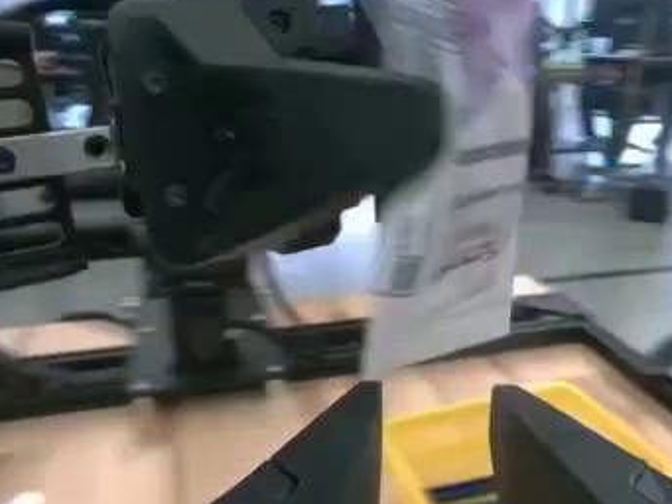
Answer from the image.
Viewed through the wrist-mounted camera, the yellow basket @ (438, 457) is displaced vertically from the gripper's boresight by 19.8 cm down.
